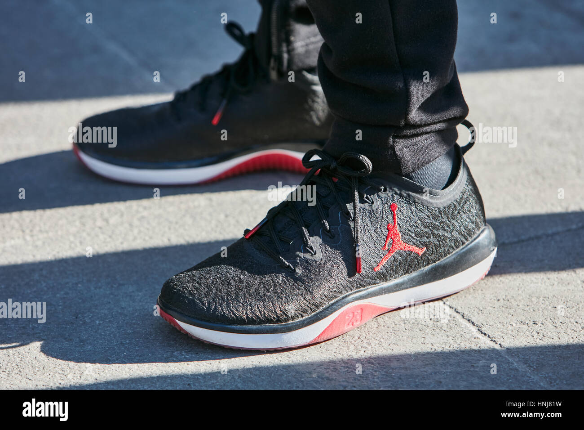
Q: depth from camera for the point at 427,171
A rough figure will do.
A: Roughly 823 millimetres.
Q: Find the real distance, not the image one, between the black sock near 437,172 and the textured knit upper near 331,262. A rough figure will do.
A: Roughly 128 millimetres.
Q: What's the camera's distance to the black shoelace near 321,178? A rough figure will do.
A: Roughly 816 millimetres.
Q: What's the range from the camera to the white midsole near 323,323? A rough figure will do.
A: Roughly 787 millimetres.
